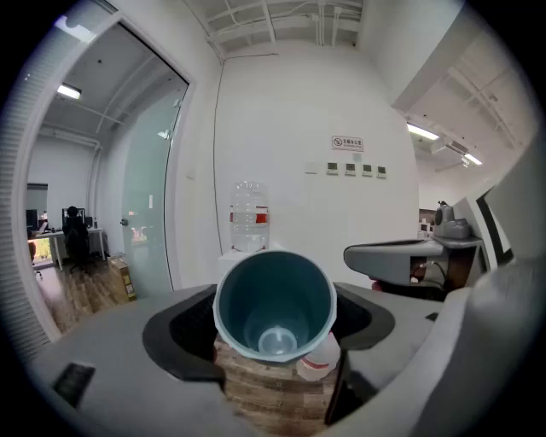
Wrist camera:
> How far into the scene is the spot at pixel column 352, row 242, counting from the camera, in m? Answer in JSON.
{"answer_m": 0.888}
> Range to the spot at pixel column 288, row 224, in m? Answer in JSON.
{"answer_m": 0.959}
> Which is farther from the spot the photo was taken from, the spot at pixel column 337, row 200 or the spot at pixel column 198, row 235? Answer in JSON.
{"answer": "spot at pixel column 198, row 235"}
> Taking depth into account, what's the distance between the spot at pixel column 352, row 242 and the spot at pixel column 198, row 235, in m? Answer in JSON.
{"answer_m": 1.310}
> Give the depth of the spot at pixel column 219, row 115 relative to the camera. Measure in m. Answer in JSON.
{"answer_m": 1.015}
